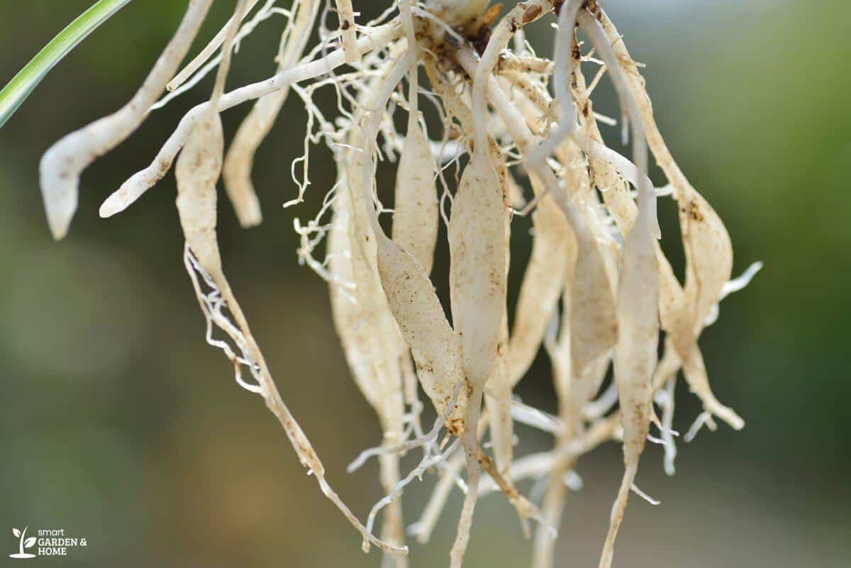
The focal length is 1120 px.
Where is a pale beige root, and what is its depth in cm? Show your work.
Position in the image: (477, 277)
Edge pixels: (456, 566), (515, 8)
Size in pixels = √((515 - 456)² + (566 - 8)²) = 561 px
Physical size ≈ 12.0 cm
Distance from the camera = focal length · physical size / size in pixels = 1120 · 12.0 / 561 = 24.0 cm
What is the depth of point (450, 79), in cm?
25.7
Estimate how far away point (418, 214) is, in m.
0.255
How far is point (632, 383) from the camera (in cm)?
23.1
